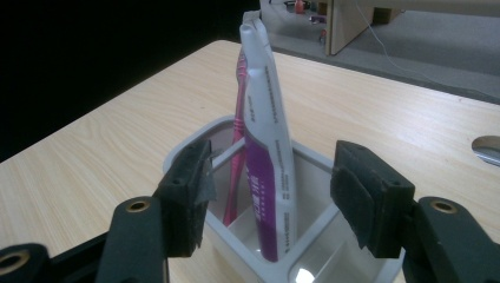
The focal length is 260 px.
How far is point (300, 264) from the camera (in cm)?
12.8
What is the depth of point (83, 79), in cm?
50.7
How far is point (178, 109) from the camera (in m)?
0.428
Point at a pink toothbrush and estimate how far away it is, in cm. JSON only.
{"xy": [234, 183], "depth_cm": 20.0}
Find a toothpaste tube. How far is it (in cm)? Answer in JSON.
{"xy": [268, 144], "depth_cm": 15.6}
